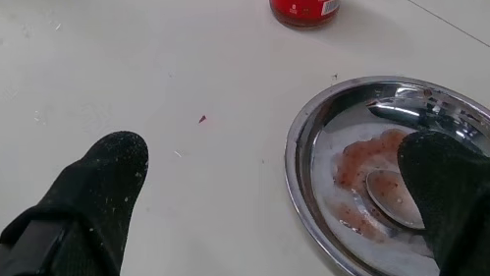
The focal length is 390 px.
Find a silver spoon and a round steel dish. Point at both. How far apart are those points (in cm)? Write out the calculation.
Silver spoon: at (386, 186), depth ≈ 21.9 cm
Round steel dish: at (357, 108), depth ≈ 25.1 cm
Difference across the image ≈ 4.5 cm
Depth difference = 25.1 - 21.9 = 3.2 cm
Distance = √(difference across the image² + depth difference²) = √(4.5² + 3.2²) = 5.5 cm
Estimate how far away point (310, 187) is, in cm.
21.1
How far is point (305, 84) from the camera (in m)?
0.273
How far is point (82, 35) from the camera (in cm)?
30.0
